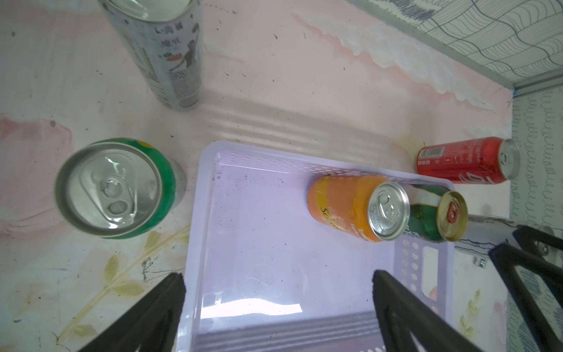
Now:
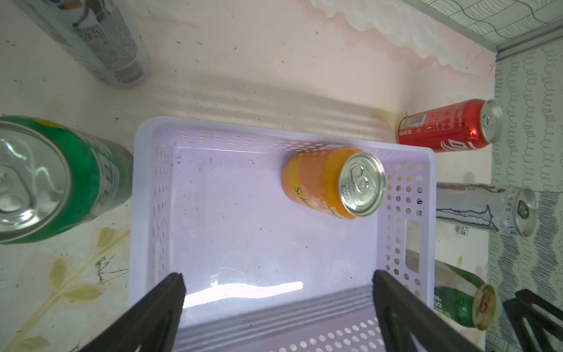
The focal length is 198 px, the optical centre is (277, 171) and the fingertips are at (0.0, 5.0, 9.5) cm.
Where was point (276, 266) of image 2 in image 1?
[297, 281]
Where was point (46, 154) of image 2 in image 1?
[146, 170]
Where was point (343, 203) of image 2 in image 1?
[371, 226]
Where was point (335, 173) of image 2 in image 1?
[365, 199]
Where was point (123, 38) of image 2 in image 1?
[196, 76]
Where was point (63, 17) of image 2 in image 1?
[165, 65]
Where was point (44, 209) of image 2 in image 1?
[140, 213]
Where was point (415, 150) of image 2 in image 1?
[435, 181]
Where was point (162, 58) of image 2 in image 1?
[212, 87]
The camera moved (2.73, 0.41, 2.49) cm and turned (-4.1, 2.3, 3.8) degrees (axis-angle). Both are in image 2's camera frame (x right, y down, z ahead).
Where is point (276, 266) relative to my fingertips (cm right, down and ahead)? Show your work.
In image 1: (297, 281)
Lens distortion: small
Without the rotation = (297, 281) rotated by (4.1, -2.3, -3.8) degrees = (295, 262)
Disparity in x = 295 - 276 = 19 px
Pixels from centre = 295 - 277 = 18 px
Depth = (focal length · move right - pixels from centre · move ahead) / disparity = (198 · 2.73 - 18 · 2.49) / 19 = (540.54 - 44.82) / 19 = 495.72 / 19 = 26.1 cm
Right of the camera ≈ -0.2 cm
Down from the camera ≈ 11.7 cm
Offset = (right, down, depth) - fingertips = (-0.2, 11.7, 26.1) - (0.0, 5.0, 9.5) = (-0.2, 6.7, 16.6) cm
Would the fingertips close on that exact spot? no
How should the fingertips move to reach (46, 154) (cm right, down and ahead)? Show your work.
In image 1: (146, 170)
Lens distortion: small
Without the rotation = (146, 170) rotated by (4.1, -2.3, -3.8) degrees = (134, 165)
Disparity in x = 134 - 46 = 88 px
Pixels from centre = 134 - 277 = -143 px
Depth = (focal length · move right - pixels from centre · move ahead) / disparity = (198 · 2.73 - (-143) · 2.49) / 88 = (540.54 - (-356.07)) / 88 = 896.61 / 88 = 10.2 cm
Right of the camera = (x - centre x) · depth / focal length = (46 - 277) · 10.2 / 198 = -11.9 cm
Down from the camera = (y - centre y) · depth / focal length = (154 - 171) · 10.2 / 198 = -0.9 cm
Offset = (right, down, depth) - fingertips = (-11.9, -0.9, 10.2) - (0.0, 5.0, 9.5) = (-11.9, -5.9, 0.7) cm
Would the fingertips close on that exact spot? no
